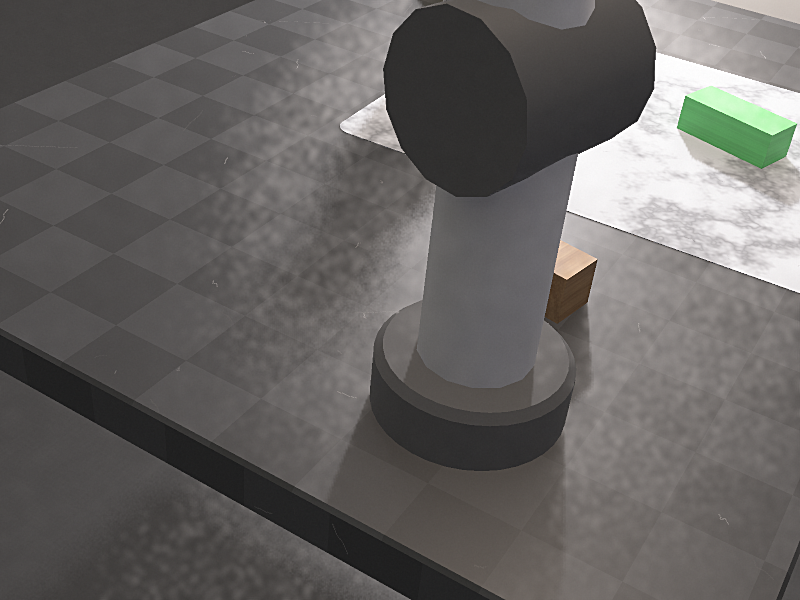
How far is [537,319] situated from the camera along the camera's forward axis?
17.72 inches

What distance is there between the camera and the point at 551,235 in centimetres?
42.1

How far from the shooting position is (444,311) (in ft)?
1.456

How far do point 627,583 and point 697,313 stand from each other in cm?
20.3

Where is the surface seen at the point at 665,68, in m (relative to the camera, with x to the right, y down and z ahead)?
(0.216, -0.188, 0.852)

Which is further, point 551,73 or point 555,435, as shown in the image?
point 555,435

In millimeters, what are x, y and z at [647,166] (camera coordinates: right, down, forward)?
(168, -91, 712)

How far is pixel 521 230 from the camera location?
41.1 centimetres

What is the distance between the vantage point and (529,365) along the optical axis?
1.533 feet

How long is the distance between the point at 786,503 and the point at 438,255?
0.193 metres

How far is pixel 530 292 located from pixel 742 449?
0.142m

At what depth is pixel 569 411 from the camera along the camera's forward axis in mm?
504

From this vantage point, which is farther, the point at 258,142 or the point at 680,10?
the point at 680,10

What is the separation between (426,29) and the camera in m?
0.374

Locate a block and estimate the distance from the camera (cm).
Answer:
(736,126), 72.6 cm

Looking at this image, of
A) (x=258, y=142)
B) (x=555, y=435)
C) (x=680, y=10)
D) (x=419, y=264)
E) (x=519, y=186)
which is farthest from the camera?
(x=680, y=10)

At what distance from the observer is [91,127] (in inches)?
27.24

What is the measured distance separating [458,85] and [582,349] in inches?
8.38
